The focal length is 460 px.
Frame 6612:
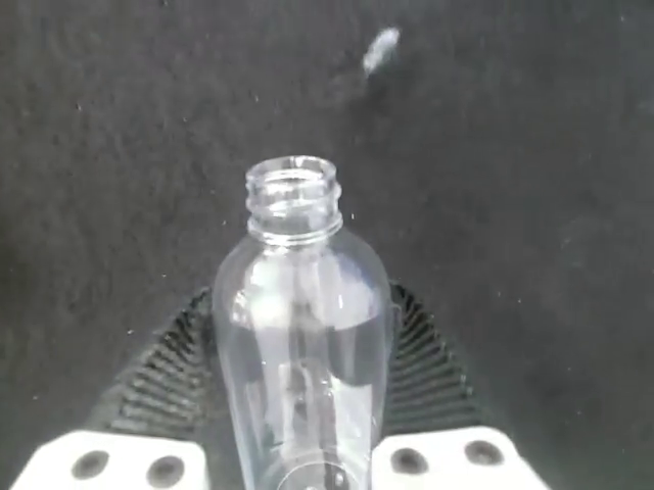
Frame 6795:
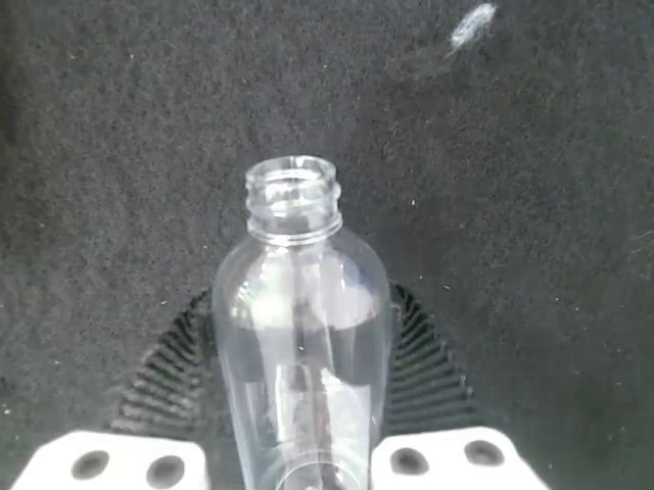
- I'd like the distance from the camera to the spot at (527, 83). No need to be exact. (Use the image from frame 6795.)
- 143 mm
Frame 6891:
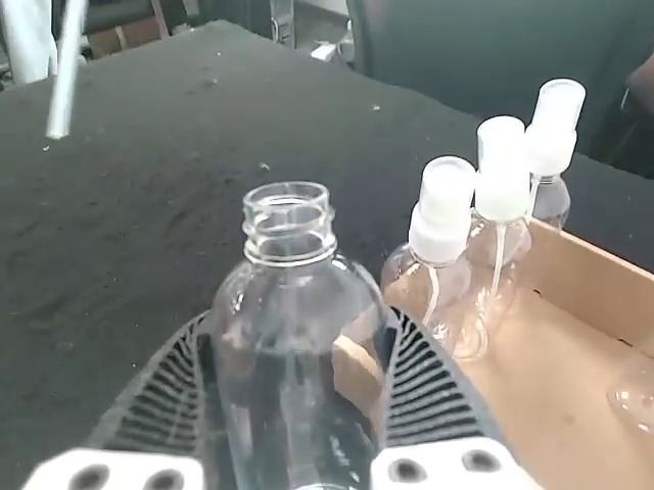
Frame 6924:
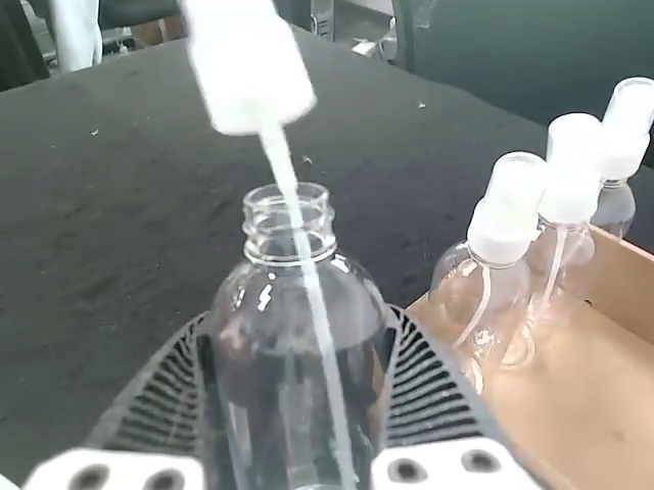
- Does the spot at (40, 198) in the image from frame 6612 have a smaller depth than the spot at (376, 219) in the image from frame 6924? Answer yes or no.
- yes
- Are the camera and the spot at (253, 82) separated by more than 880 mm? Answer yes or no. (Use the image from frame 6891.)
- no
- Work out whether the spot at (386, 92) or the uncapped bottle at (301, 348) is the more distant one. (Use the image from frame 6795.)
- the spot at (386, 92)
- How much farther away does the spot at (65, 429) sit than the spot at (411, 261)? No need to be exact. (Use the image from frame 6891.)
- 51 mm
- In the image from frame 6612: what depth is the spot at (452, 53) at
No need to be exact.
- 153 mm
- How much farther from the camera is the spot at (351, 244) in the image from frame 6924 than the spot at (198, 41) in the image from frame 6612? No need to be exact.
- 166 mm
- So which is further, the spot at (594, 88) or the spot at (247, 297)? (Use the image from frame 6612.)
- the spot at (594, 88)
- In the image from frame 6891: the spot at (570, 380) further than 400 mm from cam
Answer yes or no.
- no
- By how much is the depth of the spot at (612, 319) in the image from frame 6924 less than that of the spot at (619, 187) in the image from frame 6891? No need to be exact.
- 94 mm
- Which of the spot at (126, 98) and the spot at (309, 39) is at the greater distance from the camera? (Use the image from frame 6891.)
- the spot at (309, 39)
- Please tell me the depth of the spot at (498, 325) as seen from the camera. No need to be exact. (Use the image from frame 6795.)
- 154 mm
